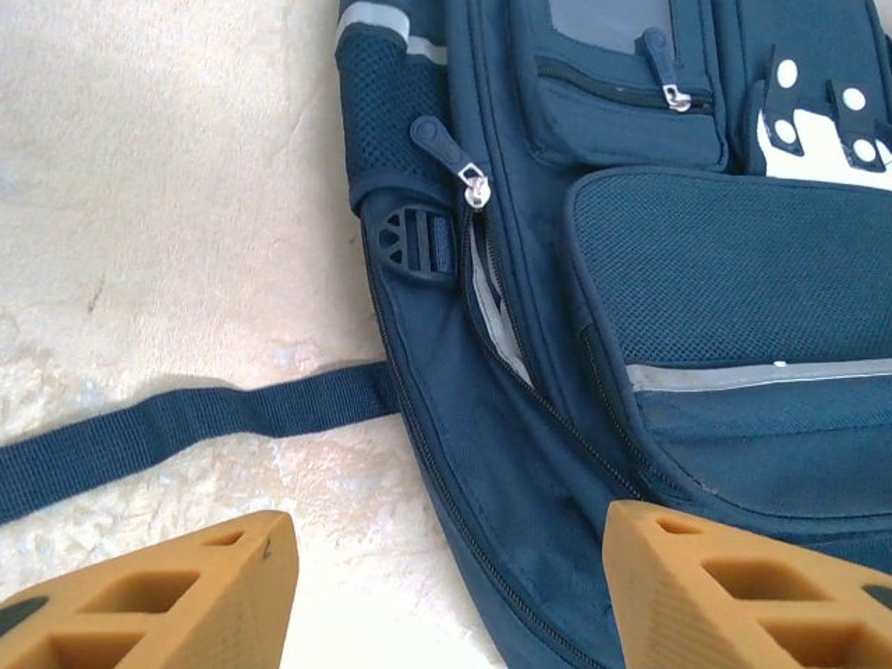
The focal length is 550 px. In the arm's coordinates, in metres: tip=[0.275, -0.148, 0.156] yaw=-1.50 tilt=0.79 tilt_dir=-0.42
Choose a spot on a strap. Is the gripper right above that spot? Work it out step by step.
Strap: at (181, 425)
Where the gripper would land: (299, 491)
Offset right in the picture ~ -0.045 m
Offset up in the picture ~ 0.025 m
Picture right, in the arm's axes = (cos(yaw), sin(yaw)) = (cos(-1.50), sin(-1.50)) = (0.071, -0.997)
Picture up, in the arm's axes = (-sin(yaw), cos(yaw)) = (0.997, 0.071)
Move = offset right * picture right + offset up * picture up = -0.045 * (0.071, -0.997) + 0.025 * (0.997, 0.071) = (0.022, 0.047) m
New position = tip + move = (0.275, -0.148) + (0.022, 0.047) = (0.297, -0.101) m
Length of the move = sqrt(0.022**2 + 0.047**2) = 0.052 m
Lined up (within 0.02 m)? 0.052 >= 0.02, so no
